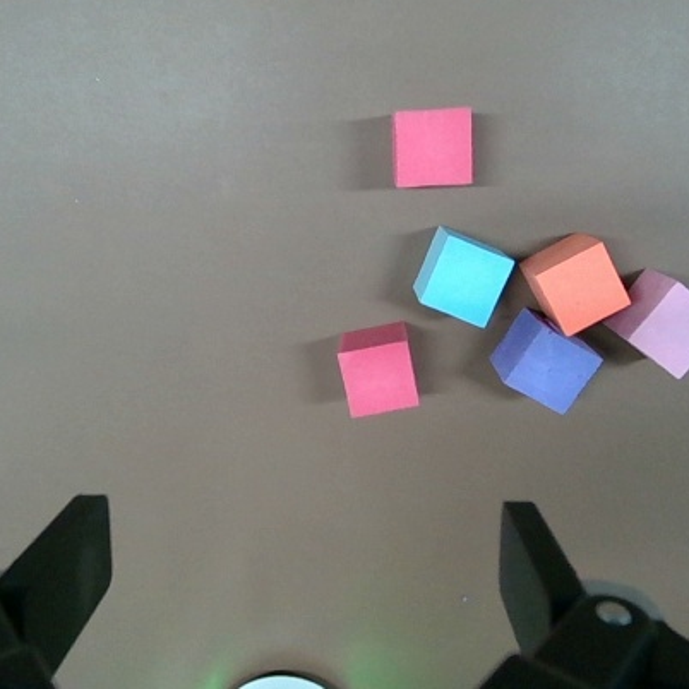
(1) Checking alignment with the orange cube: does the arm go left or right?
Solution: Right.
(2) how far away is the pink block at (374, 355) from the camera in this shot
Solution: ~55.8cm.
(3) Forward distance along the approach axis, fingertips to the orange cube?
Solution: ~38.3cm.
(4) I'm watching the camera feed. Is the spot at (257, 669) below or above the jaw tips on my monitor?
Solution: Below.
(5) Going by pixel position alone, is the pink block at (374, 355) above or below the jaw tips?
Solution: Above.
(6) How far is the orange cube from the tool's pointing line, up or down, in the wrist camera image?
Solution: Up 3.6cm.
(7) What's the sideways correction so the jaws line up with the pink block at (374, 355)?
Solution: Right 3.2cm.
